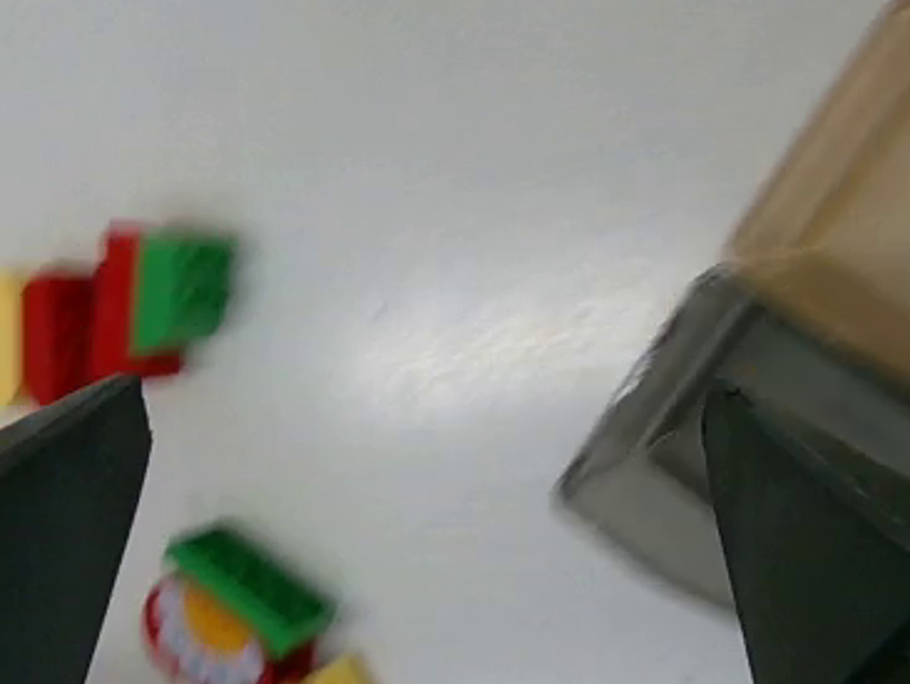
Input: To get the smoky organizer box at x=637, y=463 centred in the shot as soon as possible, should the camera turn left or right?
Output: right
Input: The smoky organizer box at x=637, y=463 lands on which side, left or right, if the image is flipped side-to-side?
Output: left
